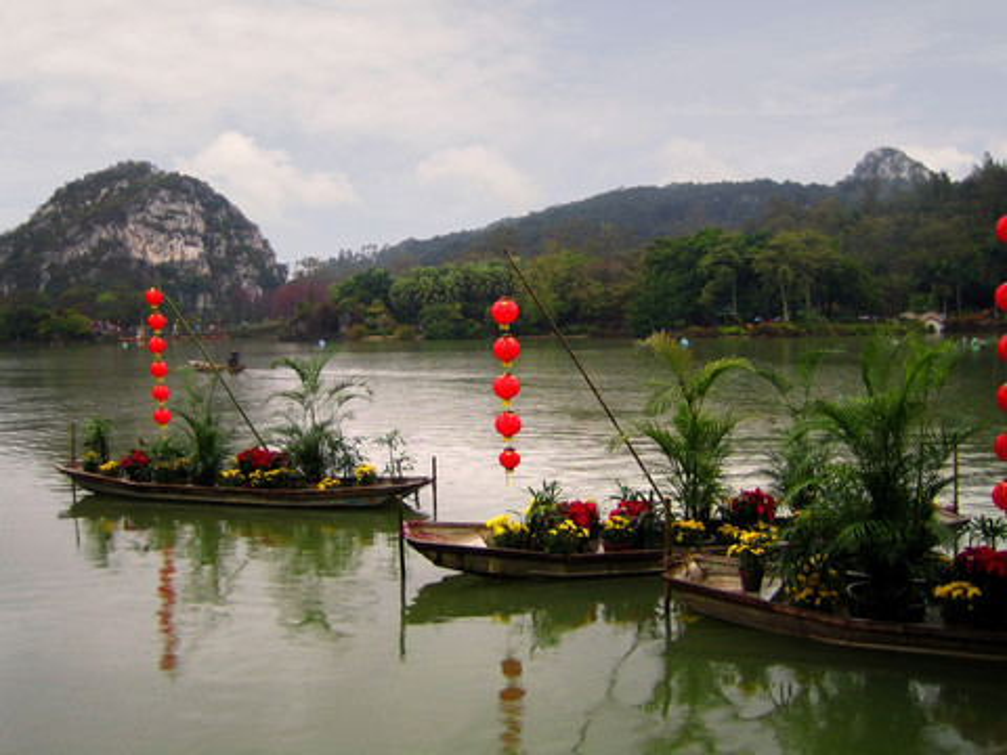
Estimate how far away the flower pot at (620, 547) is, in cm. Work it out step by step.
Edges: (603, 549), (634, 549)
Physical size ~ 37.8 cm
Apparent size = 634 - 603 = 31 px
Focal length ~ 930 px
Depth = focal length * physical size / apparent size = 930 * 37.8 / 31 = 1134.0 cm
